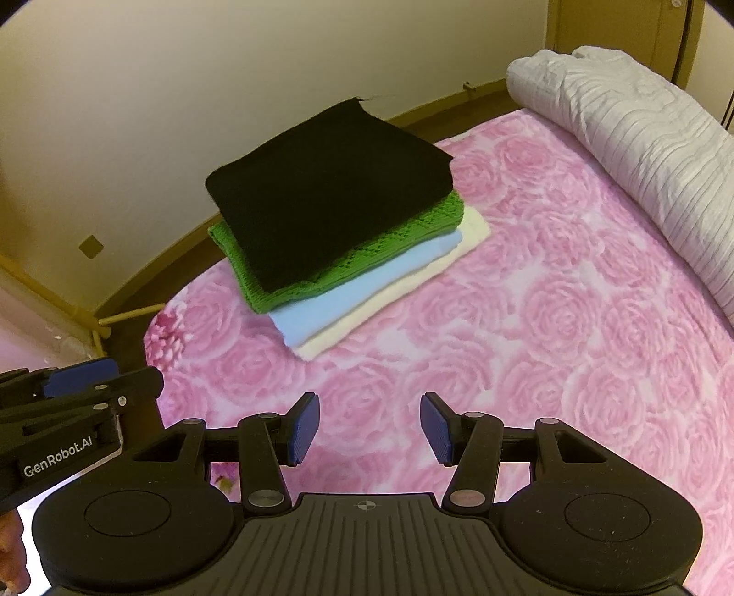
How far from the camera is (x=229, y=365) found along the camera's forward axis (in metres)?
0.449

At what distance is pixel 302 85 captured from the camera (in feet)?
3.561

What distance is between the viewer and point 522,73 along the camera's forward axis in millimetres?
579

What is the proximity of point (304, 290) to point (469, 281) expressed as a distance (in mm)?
240

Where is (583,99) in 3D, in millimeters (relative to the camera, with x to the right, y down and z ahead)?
(426, -429, 467)

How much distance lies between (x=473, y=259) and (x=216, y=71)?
1090mm

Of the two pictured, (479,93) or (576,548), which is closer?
(576,548)

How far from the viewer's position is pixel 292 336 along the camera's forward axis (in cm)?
38.4

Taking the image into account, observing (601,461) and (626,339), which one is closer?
(601,461)

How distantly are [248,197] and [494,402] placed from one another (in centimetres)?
38.3

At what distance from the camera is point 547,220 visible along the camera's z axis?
499 mm

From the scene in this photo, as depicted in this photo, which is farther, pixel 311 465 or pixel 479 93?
pixel 479 93

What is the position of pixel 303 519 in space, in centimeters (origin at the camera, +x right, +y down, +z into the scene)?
(-1.1, 3.6, 5.1)

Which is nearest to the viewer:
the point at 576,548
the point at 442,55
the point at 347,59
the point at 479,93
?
the point at 576,548

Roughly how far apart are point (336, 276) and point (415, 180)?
5.43 inches

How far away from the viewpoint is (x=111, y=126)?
766 millimetres

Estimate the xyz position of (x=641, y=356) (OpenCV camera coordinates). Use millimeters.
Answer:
(393, 58, 369)

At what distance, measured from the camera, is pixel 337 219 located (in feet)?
1.102

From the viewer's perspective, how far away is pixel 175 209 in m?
1.182

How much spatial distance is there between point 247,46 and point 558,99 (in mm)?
1002

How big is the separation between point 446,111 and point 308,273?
1651 millimetres

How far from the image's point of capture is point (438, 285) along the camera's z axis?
47.2cm

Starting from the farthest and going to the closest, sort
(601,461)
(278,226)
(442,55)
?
(442,55), (278,226), (601,461)
